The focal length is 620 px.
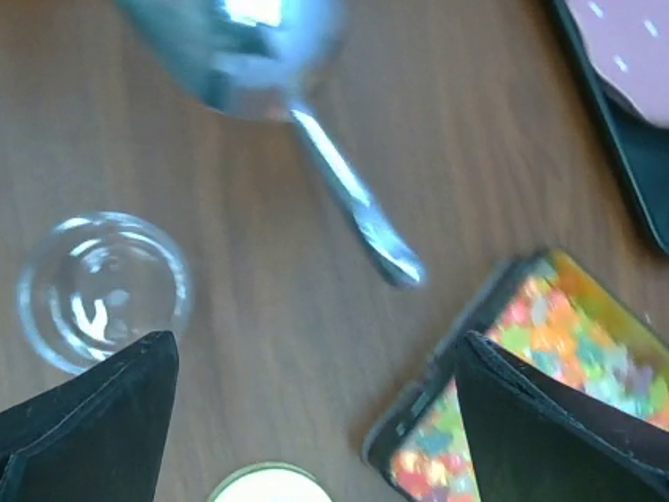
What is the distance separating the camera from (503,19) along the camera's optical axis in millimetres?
439

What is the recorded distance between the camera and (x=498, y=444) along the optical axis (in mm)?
115

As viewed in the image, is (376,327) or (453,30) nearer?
(376,327)

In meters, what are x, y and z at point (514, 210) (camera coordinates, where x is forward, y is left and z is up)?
(0.421, -0.121, 0.027)

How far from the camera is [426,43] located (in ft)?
1.39

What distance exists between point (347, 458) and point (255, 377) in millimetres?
76

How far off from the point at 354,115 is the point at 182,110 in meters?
0.11

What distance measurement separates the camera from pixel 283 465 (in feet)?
1.20

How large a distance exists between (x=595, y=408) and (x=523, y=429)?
0.01 metres

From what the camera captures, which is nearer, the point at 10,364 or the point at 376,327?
the point at 10,364

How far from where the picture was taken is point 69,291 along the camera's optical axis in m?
0.35

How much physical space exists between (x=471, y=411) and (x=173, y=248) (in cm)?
26.8

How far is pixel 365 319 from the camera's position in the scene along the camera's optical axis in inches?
15.30

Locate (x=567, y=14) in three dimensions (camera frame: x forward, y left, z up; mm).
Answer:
(424, -157, 159)

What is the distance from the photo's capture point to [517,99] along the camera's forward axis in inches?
17.07

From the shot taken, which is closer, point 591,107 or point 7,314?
point 7,314

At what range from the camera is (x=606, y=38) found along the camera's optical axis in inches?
17.45

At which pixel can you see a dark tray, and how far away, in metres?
(429, 383), 0.358 metres
